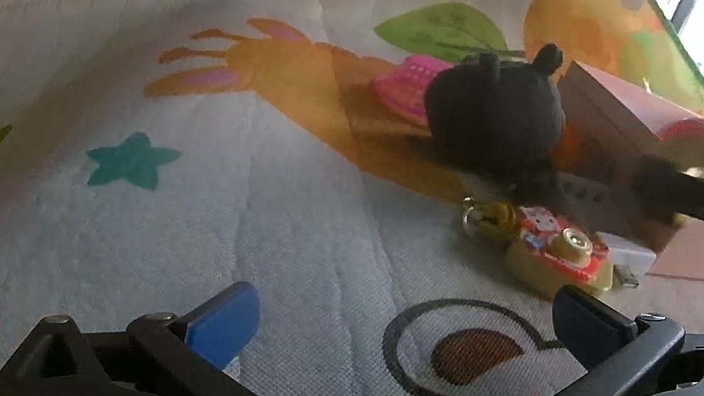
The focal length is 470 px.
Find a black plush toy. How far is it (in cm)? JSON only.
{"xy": [495, 115], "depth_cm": 26.3}
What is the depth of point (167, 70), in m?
0.27
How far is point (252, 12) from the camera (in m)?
0.40
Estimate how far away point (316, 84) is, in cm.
31.0
